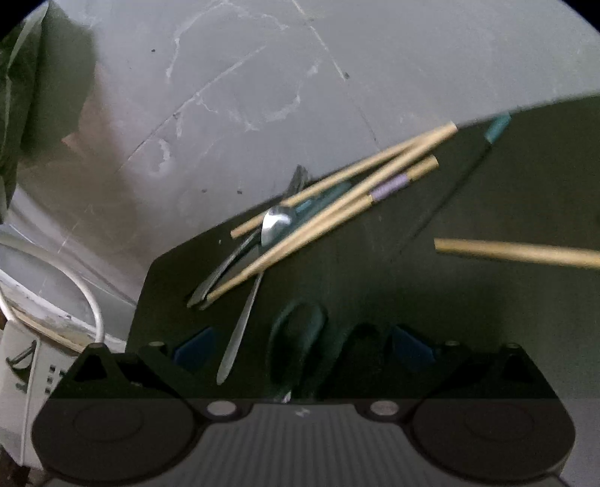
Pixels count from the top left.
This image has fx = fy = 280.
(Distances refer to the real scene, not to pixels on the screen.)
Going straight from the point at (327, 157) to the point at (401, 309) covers 16 cm.
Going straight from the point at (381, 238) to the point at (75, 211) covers 42 cm.
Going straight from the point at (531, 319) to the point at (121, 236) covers 47 cm.
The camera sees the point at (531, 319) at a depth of 11 cm.
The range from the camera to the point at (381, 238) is 19 cm.
